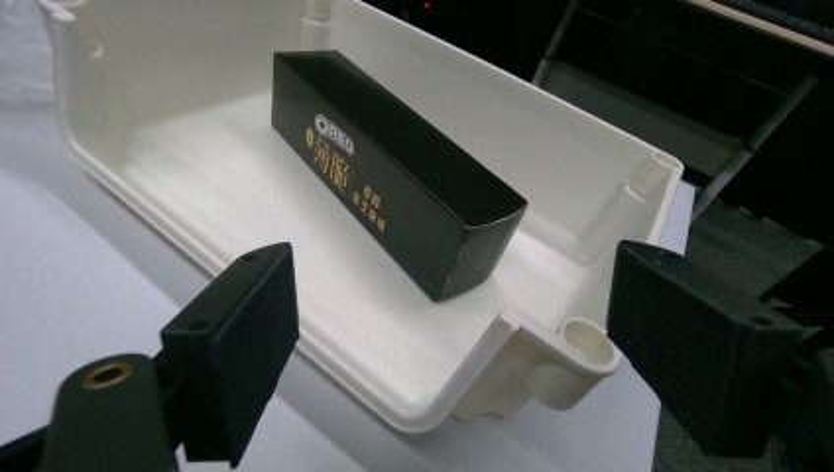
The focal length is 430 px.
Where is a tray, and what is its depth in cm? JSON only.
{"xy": [164, 61], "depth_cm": 26.2}
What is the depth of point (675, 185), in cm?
22.5
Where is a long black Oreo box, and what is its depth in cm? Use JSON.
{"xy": [439, 211], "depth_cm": 20.2}
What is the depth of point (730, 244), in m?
1.809
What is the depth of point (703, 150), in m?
1.627
